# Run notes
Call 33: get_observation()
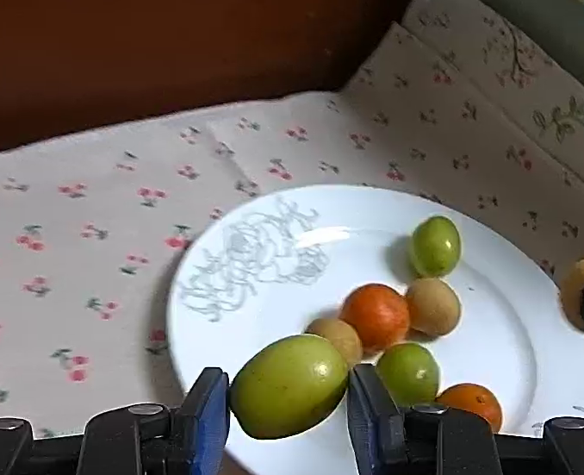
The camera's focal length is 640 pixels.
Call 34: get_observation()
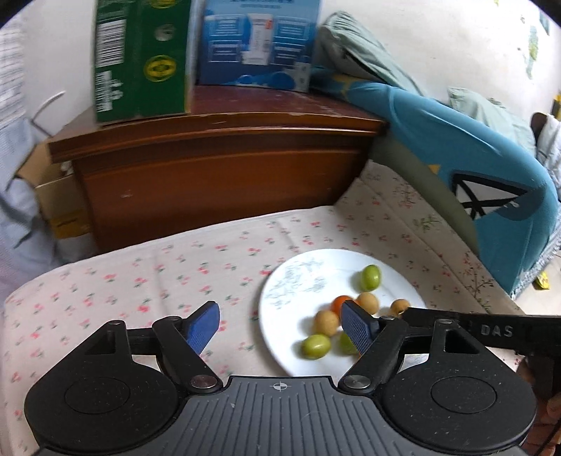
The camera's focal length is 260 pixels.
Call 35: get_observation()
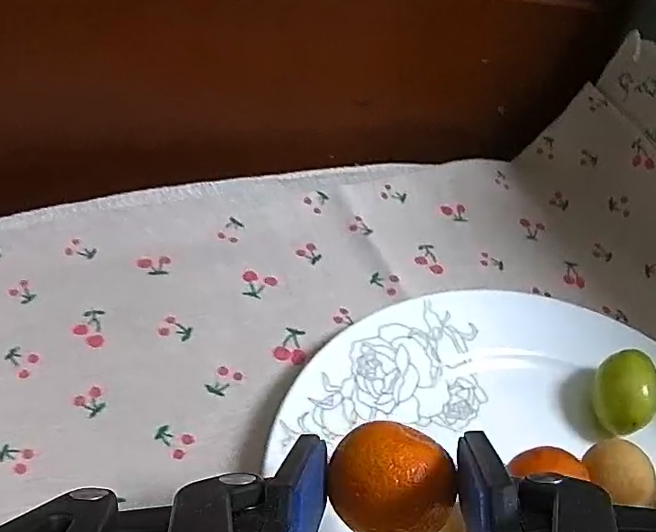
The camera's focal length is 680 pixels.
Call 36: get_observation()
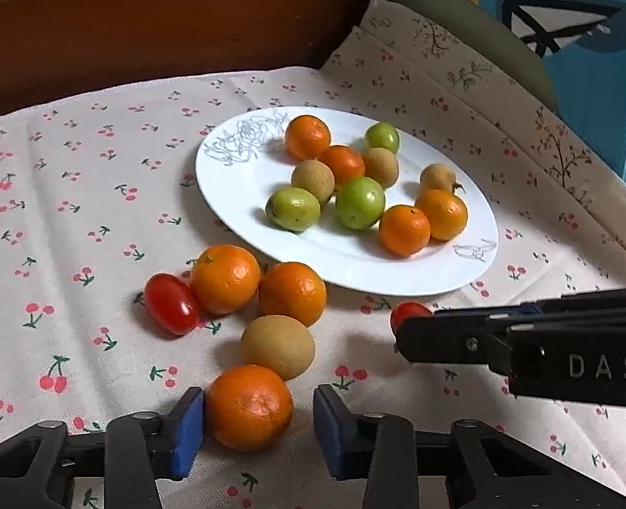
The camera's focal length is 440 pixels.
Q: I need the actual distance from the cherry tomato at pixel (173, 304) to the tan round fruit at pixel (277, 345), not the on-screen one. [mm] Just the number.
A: 50
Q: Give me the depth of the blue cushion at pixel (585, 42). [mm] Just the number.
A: 261
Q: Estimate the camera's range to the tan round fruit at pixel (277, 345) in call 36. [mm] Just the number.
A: 170
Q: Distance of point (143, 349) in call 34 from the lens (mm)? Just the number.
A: 82
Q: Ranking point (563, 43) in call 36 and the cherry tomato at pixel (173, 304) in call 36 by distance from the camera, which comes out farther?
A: point (563, 43) in call 36
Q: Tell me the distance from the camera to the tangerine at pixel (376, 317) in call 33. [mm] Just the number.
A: 278
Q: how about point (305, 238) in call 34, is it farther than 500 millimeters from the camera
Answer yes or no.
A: No
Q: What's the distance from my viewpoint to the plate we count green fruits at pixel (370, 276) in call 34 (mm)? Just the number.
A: 306
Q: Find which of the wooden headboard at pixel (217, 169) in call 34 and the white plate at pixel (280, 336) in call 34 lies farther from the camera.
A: wooden headboard
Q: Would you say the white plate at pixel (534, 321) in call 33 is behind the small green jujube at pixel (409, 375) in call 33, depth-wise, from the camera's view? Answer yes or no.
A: Yes
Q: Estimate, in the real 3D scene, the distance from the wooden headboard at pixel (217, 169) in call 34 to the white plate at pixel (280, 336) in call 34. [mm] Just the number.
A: 227
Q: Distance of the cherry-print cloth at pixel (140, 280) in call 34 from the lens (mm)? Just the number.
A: 284
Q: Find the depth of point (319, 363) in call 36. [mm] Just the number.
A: 192
